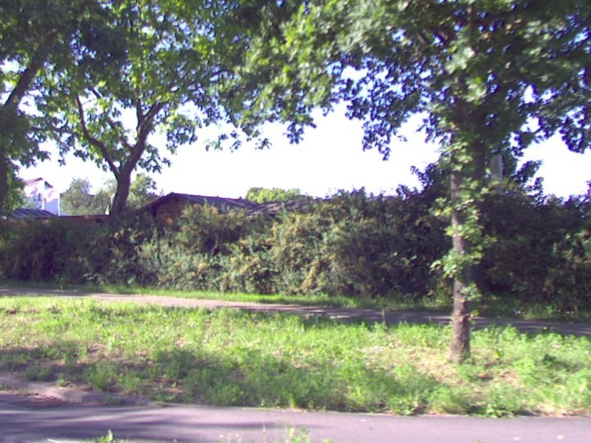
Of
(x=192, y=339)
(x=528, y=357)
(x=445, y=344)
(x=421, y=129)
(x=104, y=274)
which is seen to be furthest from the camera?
(x=104, y=274)

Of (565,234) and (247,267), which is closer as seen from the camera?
(565,234)

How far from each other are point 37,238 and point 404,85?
479 inches

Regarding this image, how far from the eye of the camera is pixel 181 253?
19363 millimetres

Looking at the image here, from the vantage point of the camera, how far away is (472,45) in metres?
7.23

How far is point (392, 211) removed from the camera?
1744 cm

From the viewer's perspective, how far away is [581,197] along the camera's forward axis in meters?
16.4

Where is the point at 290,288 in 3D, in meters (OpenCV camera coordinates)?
(-0.18, 1.54, 17.51)

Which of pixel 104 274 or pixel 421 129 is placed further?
pixel 104 274

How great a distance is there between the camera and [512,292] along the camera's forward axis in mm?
16453

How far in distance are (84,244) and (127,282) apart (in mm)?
2512

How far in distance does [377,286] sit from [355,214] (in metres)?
2.10

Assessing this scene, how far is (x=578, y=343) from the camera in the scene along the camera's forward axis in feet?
31.4

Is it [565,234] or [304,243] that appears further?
[304,243]

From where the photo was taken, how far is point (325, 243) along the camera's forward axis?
17508 millimetres

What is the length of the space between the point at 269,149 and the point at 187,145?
7.06m

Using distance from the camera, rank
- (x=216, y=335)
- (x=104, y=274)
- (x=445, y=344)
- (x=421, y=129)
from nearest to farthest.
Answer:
(x=445, y=344) → (x=216, y=335) → (x=421, y=129) → (x=104, y=274)

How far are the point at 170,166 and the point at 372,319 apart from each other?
53.1 ft

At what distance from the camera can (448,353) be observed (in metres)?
8.58

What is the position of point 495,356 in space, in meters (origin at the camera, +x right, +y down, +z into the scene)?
(2.07, 1.39, 8.15)

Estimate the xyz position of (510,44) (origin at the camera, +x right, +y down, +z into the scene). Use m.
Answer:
(2.25, -1.84, 8.27)

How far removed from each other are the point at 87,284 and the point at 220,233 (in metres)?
4.73

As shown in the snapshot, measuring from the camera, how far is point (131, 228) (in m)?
21.9
